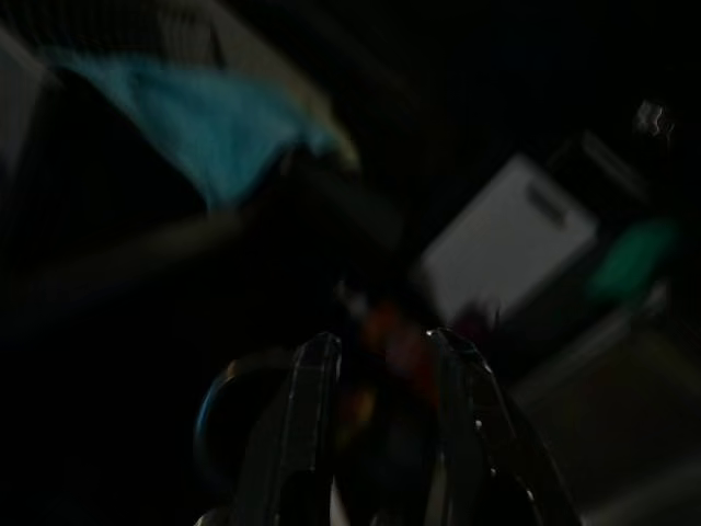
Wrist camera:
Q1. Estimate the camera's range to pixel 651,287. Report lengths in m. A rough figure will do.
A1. 0.51 m.

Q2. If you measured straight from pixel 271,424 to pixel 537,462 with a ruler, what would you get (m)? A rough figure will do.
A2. 0.04 m.

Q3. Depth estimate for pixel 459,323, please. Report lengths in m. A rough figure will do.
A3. 0.78 m.

